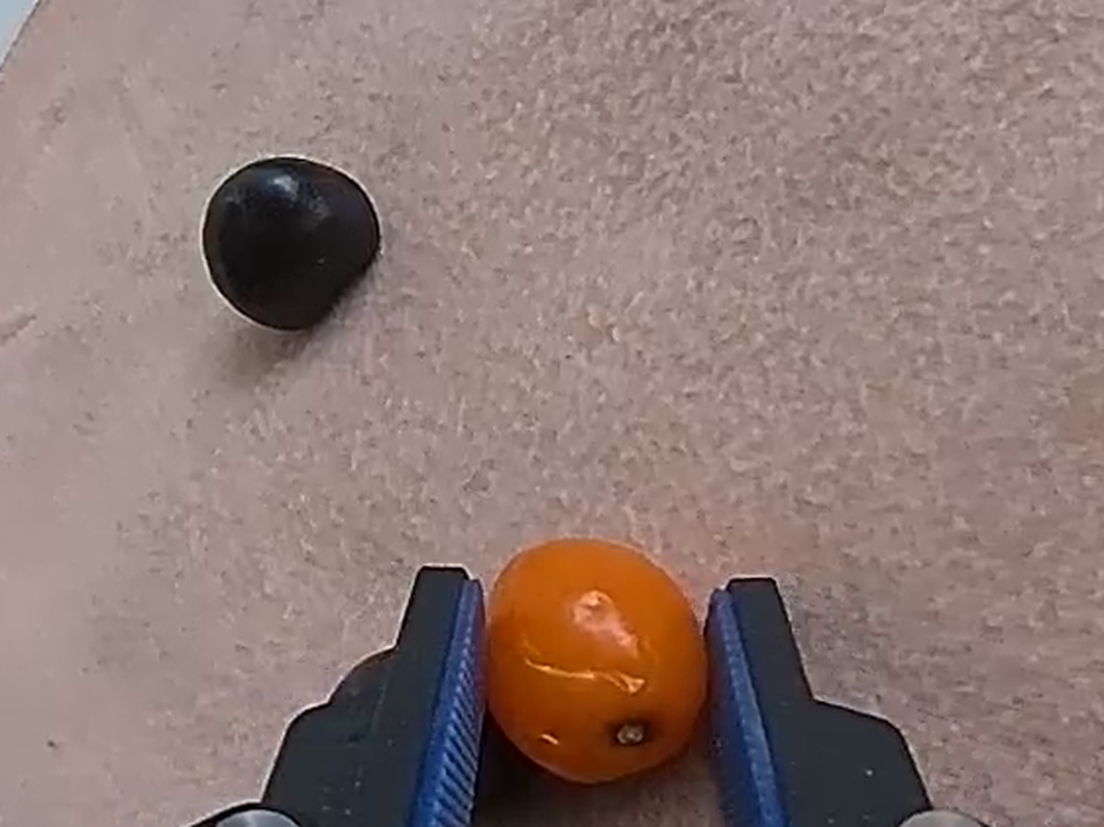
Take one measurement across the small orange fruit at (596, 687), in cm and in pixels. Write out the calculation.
Real size ≈ 2.6 cm
Edge pixels: (596, 541), (596, 786)
Size in pixels = 786 − 541 = 245 px
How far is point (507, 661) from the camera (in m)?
0.12
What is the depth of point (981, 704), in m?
0.11
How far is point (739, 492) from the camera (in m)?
0.13
